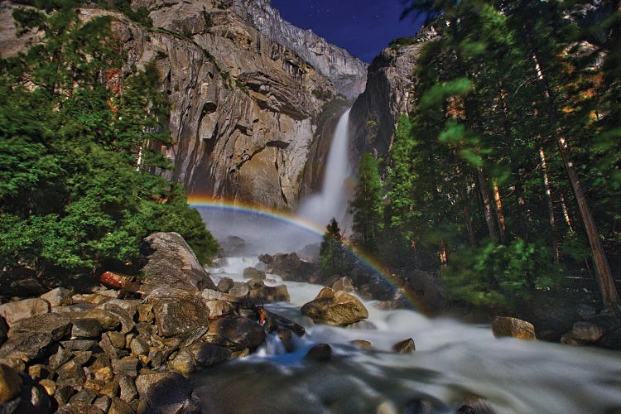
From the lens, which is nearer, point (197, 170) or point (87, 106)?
point (87, 106)

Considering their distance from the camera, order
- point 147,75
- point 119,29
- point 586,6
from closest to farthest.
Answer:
point 586,6 → point 147,75 → point 119,29

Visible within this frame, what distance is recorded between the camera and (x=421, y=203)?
66.4 feet

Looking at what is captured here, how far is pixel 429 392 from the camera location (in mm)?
6941

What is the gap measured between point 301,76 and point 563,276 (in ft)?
239

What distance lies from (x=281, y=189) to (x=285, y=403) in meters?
51.1

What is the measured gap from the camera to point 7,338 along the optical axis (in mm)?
5941

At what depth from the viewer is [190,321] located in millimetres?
8570

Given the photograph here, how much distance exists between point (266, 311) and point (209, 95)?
38.9m

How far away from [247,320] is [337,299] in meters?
4.62

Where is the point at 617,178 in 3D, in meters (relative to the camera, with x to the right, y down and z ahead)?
(8.23, -0.77, 7.66)

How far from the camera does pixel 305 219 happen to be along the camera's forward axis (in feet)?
192

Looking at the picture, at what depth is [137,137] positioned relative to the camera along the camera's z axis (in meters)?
12.1

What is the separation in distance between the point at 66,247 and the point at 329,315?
31.5 feet

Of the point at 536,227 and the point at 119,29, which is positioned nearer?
the point at 536,227

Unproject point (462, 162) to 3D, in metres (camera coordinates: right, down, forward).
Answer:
(7.05, -2.05, 13.24)

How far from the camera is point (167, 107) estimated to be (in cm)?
2697

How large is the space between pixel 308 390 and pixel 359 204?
20.1 m

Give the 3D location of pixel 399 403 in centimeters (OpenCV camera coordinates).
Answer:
(205, 452, 657)

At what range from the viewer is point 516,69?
10867mm

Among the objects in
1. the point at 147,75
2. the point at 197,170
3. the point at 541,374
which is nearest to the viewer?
the point at 541,374

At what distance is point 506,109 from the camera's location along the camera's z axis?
497 inches

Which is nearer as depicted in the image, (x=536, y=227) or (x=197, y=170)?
(x=536, y=227)
